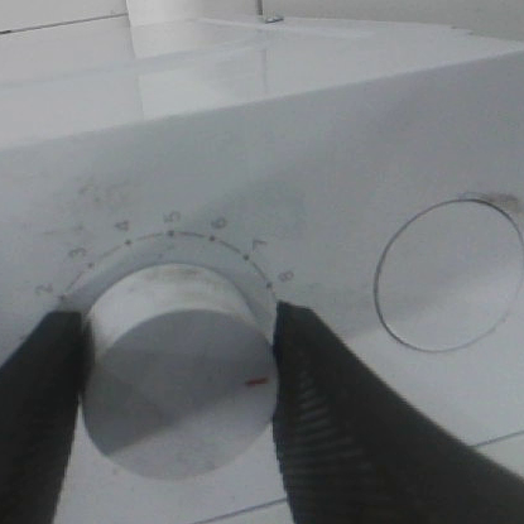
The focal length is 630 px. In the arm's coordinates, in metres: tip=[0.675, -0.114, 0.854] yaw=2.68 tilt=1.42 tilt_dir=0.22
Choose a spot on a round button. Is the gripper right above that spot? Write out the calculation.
Round button: pixel (451, 277)
Going straight down, the gripper lands at: (176, 361)
Offset right in the picture ~ -0.008 m (measured parallel to the ground, though from here the point appears right of the landing spot)
Offset up in the picture ~ -0.006 m (measured parallel to the ground, though from here the point appears above the landing spot)
Picture right, in the arm's axes = (cos(yaw), sin(yaw)) = (cos(2.68), sin(2.68)) = (-0.895, 0.445)
Picture up, in the arm's axes = (-sin(yaw), cos(yaw)) = (-0.445, -0.895)
Move = offset right * picture right + offset up * picture up = -0.008 * (-0.895, 0.445) + (-0.006) * (-0.445, -0.895) = (0.010, 0.002) m
Goal = tip + move = (0.675, -0.114) + (0.010, 0.002) = (0.685, -0.112) m
Length of the move = sqrt(0.010**2 + 0.002**2) = 0.010 m
Lined up (within 0.02 m)? 0.010 < 0.02, so yes
